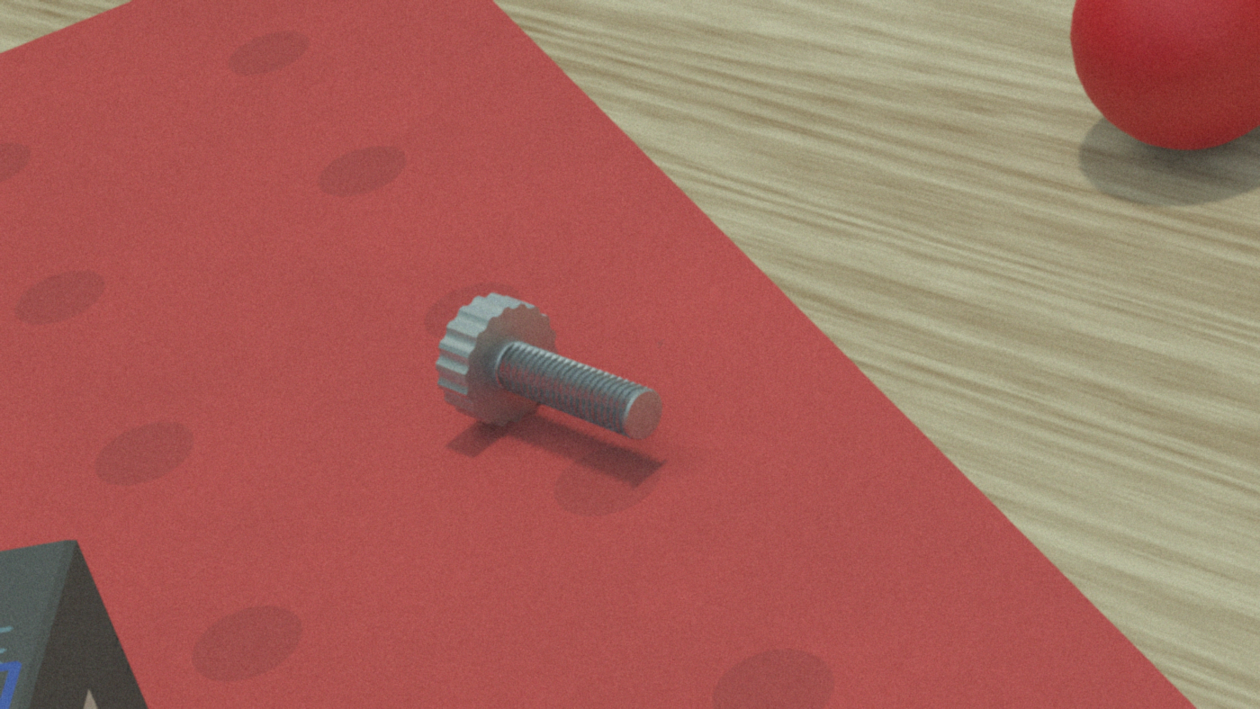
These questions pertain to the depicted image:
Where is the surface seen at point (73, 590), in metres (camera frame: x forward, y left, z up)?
(0.330, 0.061, -0.026)

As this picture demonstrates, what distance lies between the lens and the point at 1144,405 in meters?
0.429

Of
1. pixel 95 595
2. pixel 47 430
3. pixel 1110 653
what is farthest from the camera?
pixel 47 430

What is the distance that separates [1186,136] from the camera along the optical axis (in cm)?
46.7

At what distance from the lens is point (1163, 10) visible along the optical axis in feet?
1.499

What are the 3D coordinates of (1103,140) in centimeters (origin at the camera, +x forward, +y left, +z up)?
(48.8, -7.7, 3.5)

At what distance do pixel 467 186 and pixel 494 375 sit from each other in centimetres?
7.6

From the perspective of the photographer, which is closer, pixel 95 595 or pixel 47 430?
pixel 95 595

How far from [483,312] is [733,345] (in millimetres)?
40

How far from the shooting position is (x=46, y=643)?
0.319 meters

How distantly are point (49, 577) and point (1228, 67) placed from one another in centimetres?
21.2

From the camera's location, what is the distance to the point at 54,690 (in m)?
0.319

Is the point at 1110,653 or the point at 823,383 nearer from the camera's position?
the point at 1110,653

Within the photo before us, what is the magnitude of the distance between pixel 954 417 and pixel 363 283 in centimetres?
11.5

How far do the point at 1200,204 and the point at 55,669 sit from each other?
0.217 m

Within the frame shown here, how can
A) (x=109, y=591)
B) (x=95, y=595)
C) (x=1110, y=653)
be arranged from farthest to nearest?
(x=109, y=591) > (x=1110, y=653) > (x=95, y=595)

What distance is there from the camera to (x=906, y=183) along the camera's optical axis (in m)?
0.491

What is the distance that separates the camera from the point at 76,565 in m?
0.332

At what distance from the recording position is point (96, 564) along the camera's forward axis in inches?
17.89

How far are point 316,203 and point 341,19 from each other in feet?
0.226

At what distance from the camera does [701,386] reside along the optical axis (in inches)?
17.96

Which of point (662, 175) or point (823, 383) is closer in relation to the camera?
point (823, 383)

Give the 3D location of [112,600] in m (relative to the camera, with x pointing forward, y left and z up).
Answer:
(0.446, 0.077, -0.036)
